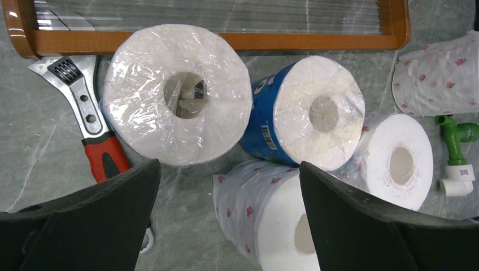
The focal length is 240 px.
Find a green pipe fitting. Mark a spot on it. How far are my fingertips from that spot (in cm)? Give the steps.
Where the fingertips would meet: pixel (228, 165), depth ~ 14.9 cm
Green pipe fitting: pixel (461, 132), depth ~ 45.0 cm
Ahead = object depth - fingertip depth = 45.0 - 14.9 = 30.1 cm
Right of the fingertips ~ 42.3 cm
Down from the fingertips ~ -2.5 cm
Total distance = sqrt(ahead**2 + right**2 + down**2) = sqrt(30.1**2 + 42.3**2 + (-2.5)**2) = 52.0 cm
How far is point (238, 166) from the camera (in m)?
0.30
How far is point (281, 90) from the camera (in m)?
0.21
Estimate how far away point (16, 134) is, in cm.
22.4
